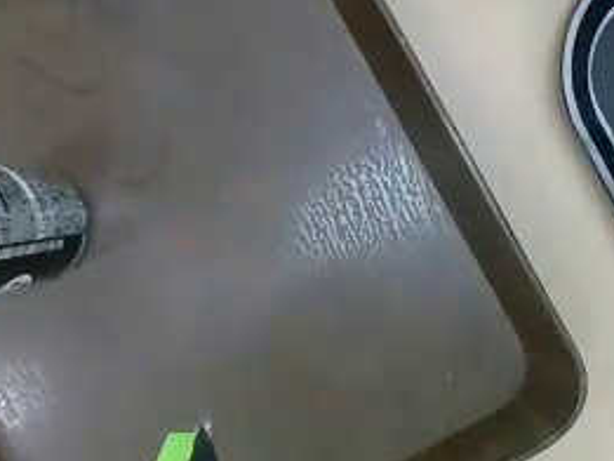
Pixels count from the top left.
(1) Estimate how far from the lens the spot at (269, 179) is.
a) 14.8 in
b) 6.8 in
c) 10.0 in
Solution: a)
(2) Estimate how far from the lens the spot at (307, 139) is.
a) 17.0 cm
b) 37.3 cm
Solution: b)
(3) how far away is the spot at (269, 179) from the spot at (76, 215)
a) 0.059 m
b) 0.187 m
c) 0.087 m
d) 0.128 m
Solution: c)
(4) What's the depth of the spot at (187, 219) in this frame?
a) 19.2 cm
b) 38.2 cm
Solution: b)
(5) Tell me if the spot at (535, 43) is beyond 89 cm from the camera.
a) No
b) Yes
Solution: a)
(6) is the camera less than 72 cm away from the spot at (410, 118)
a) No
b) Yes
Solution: b)
